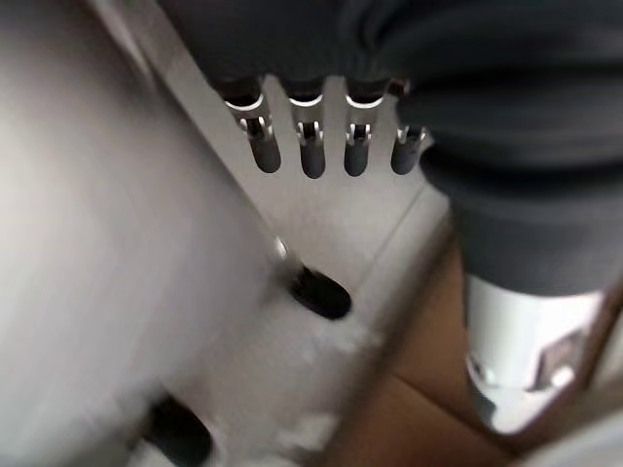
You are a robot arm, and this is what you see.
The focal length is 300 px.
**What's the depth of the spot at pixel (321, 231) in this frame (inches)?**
Roughly 25.2 in from the viewpoint.

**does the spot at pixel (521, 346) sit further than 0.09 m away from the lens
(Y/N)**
Y.

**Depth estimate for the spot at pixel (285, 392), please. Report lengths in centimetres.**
It's 59.9 cm away.

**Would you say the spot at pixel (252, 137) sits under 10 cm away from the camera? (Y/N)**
N.

